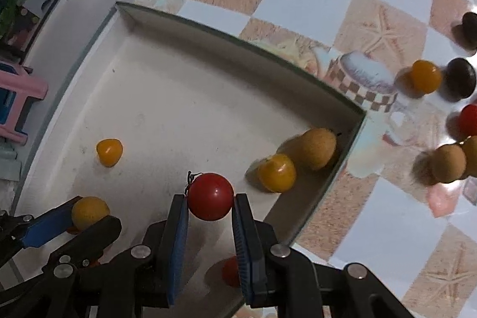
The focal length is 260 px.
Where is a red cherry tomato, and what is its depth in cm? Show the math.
Position in the image: (209, 193)
Edge pixels: (210, 173), (210, 220)
Apparent span = 220 - 173 = 47 px
True span: about 2.2 cm
Distance = focal length * true span / apparent span = 260 * 2.2 / 47 = 12.2 cm
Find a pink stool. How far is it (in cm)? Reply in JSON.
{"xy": [4, 115], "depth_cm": 106.1}
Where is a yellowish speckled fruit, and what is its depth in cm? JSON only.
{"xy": [88, 210], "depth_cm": 14.8}
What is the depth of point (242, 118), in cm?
16.8
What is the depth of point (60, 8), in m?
1.28
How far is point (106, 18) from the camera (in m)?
0.19
